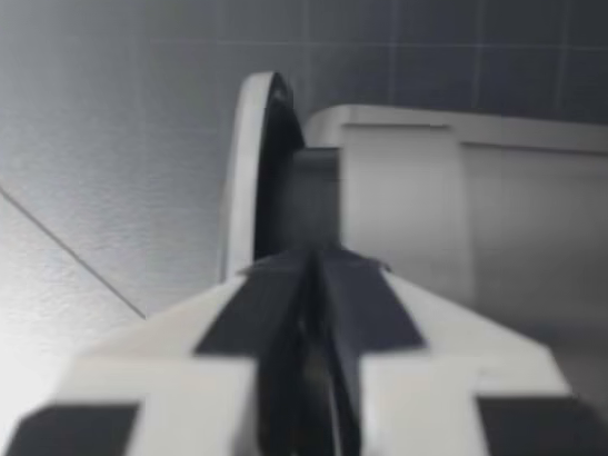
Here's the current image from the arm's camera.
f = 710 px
**Question:** Identify the one closer to the camera: the surface at (x=380, y=16) or the surface at (x=179, y=245).
**Answer:** the surface at (x=380, y=16)

**Question:** distance from the surface at (x=89, y=201) to the surface at (x=454, y=62)?
**Answer:** about 0.227m

**Question:** Find the depth of the surface at (x=454, y=62).
**Answer:** about 0.386m

